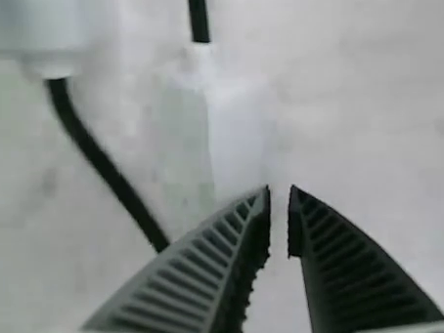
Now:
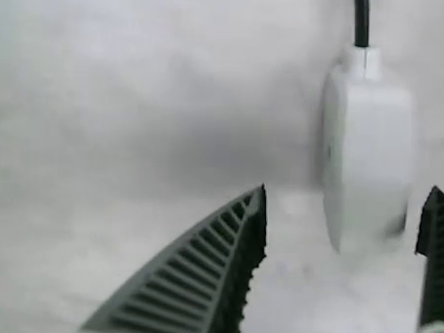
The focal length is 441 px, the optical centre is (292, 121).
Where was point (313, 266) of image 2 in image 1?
hidden
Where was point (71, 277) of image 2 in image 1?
hidden
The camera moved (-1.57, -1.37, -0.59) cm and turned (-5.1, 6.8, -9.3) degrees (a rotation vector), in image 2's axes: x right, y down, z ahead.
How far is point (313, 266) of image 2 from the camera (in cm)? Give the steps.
Same point in image 1: hidden, so can't triangulate
Estimated depth ≈ 17.7 cm
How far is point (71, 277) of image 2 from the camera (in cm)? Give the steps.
Same point in image 1: hidden, so can't triangulate
Estimated depth ≈ 17.4 cm
